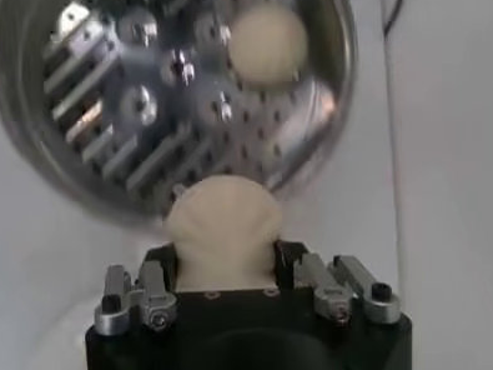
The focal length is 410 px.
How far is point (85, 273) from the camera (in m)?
0.508
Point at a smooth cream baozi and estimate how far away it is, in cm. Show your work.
Pixel: (225, 221)
Opposite edges: (169, 236), (281, 231)
Span in pixels = √((281 − 169)² + (236 − 231)²) = 112 px
Physical span ≈ 6.6 cm
Distance from the camera = focal length × physical span / span in pixels = 410 × 6.6 / 112 = 24.2 cm
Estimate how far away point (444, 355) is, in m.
0.580
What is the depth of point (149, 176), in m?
0.383
